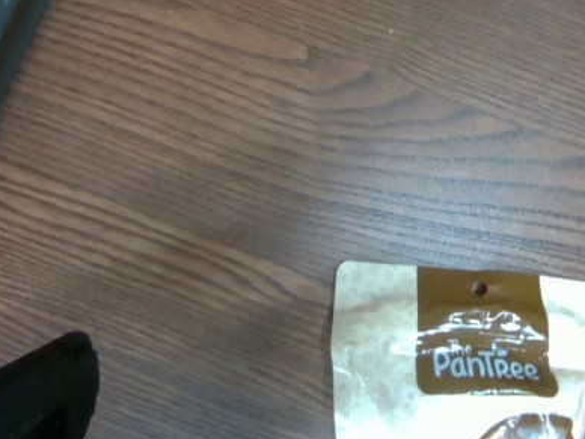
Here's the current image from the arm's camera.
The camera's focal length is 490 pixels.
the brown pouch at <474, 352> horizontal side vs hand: right
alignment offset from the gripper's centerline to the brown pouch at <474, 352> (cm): right 6, down 11
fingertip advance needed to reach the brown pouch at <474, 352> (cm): 11
